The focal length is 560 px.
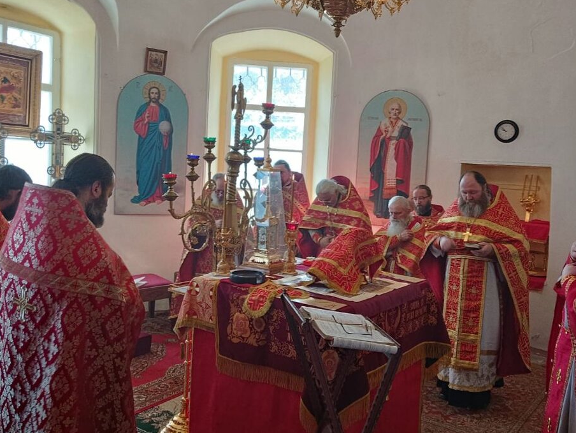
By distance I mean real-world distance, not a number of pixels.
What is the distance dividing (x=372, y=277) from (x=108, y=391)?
5.75ft

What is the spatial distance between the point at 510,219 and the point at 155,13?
5197mm

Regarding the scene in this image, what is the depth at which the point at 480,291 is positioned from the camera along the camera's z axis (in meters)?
4.70

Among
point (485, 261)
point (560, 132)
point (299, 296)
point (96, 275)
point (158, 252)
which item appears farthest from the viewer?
point (158, 252)

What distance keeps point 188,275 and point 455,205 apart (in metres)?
3.19

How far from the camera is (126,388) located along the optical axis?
244cm

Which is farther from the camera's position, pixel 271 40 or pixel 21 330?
pixel 271 40

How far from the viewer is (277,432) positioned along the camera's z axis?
3037 millimetres

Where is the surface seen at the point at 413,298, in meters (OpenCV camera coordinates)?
(0.77, 0.49, 3.44)

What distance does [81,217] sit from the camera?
2257 millimetres

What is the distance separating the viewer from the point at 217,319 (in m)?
3.16

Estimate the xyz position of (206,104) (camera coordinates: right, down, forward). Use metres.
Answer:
(-1.16, -1.59, 7.86)

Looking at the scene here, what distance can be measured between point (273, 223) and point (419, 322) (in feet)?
3.58

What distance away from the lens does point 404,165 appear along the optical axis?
7.59 m

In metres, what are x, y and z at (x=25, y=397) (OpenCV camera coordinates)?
(-1.10, 0.76, 2.35)

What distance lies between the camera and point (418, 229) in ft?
17.8

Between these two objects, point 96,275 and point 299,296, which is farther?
point 299,296

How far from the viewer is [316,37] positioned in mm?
8174

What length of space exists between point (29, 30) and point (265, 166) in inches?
212

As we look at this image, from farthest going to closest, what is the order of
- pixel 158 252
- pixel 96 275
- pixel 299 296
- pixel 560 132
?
pixel 158 252 → pixel 560 132 → pixel 299 296 → pixel 96 275

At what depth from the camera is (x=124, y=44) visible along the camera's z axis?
23.4 ft

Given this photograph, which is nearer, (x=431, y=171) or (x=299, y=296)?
(x=299, y=296)

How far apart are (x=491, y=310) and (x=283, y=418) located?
2412mm
